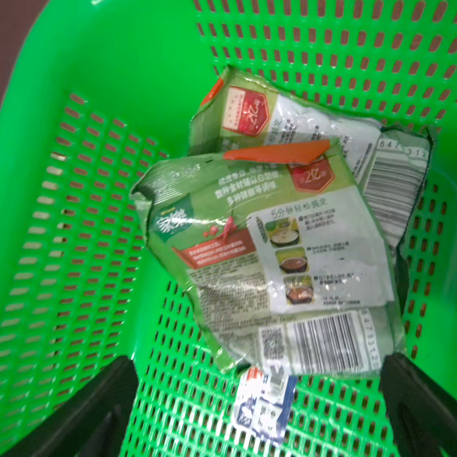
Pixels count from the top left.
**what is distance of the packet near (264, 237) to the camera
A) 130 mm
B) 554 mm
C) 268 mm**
A

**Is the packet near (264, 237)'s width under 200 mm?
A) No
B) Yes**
B

